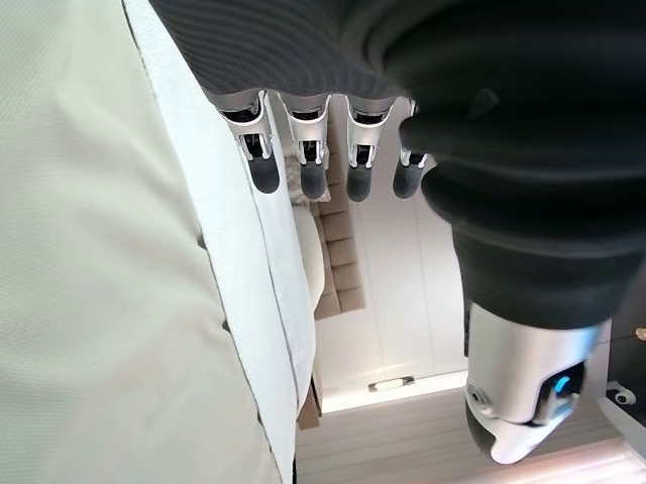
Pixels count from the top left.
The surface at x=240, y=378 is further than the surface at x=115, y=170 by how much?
26.1 cm
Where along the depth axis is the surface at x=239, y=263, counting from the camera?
69.8 cm
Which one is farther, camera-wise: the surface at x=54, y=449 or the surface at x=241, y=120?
the surface at x=54, y=449
